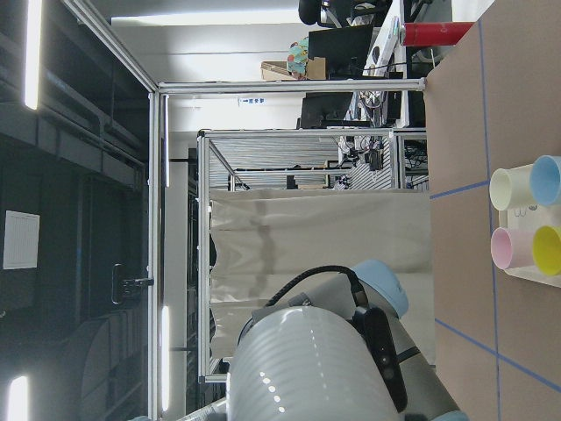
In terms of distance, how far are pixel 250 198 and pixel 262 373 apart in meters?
1.696

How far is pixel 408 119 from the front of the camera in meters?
1.959

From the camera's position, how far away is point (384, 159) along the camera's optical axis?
206.8 cm

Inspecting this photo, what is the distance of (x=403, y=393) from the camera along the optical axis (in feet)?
1.077

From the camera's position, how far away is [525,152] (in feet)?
2.625

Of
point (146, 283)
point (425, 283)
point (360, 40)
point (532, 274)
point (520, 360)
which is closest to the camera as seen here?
point (532, 274)

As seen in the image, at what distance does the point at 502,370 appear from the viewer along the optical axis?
0.896m

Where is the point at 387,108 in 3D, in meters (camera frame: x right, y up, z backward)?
(0.530, 0.507, -2.038)

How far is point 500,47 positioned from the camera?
88.5 centimetres

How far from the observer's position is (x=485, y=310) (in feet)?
3.195

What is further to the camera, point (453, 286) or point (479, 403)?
point (453, 286)

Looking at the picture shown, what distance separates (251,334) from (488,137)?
2.893 feet

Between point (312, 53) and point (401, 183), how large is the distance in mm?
811

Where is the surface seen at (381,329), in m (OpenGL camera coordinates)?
(0.083, -0.100, -0.336)

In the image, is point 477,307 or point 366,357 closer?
point 366,357

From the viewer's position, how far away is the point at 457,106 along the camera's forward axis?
111.2cm

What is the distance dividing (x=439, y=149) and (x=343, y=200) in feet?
2.254

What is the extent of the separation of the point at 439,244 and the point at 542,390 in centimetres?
55.7

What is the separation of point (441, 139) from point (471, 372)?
660 mm

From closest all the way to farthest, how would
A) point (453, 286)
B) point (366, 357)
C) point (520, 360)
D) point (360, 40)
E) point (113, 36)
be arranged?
point (366, 357), point (520, 360), point (113, 36), point (453, 286), point (360, 40)

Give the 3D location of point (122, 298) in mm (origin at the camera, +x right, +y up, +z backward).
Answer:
(-493, -277, -1255)

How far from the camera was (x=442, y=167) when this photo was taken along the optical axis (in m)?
1.227

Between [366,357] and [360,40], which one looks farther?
[360,40]
